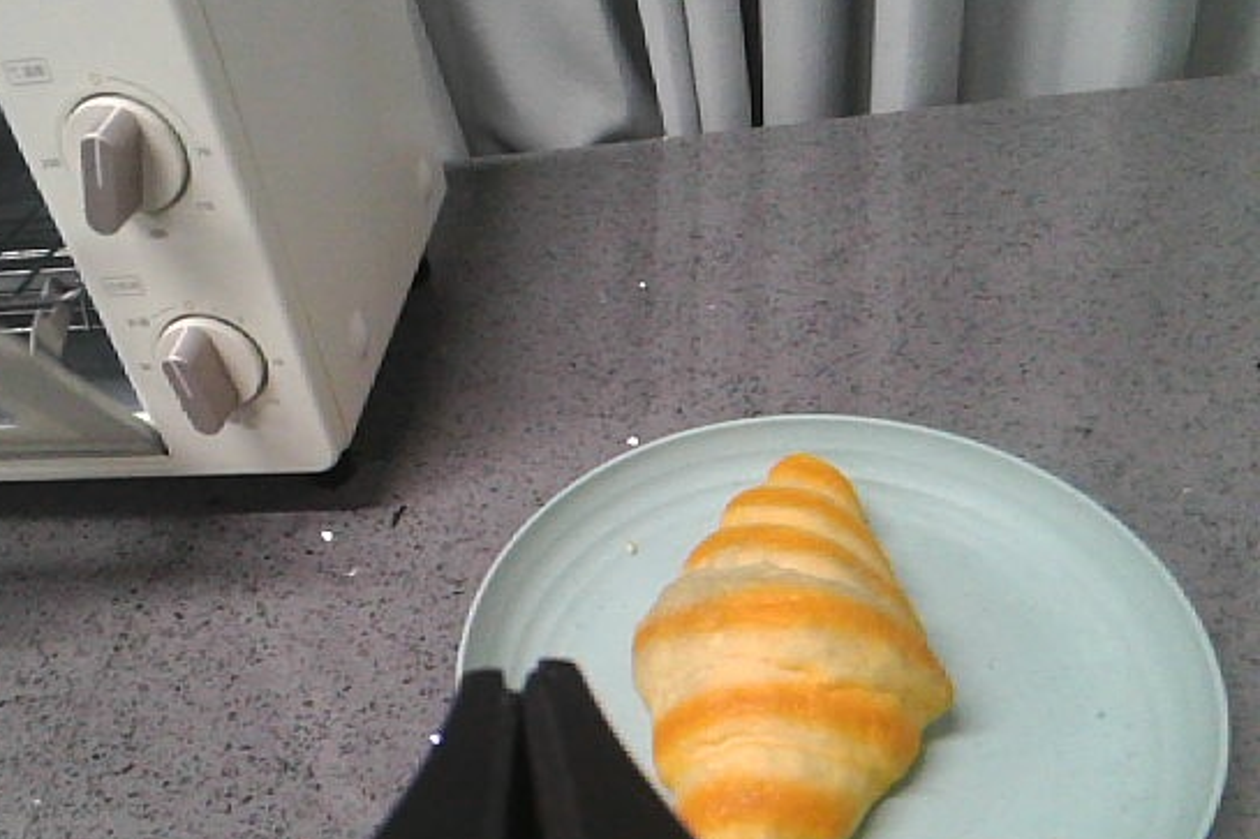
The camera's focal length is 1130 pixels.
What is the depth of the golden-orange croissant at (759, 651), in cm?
29.3
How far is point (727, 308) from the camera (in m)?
0.499
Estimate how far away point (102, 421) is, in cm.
39.6
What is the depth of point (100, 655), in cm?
39.3
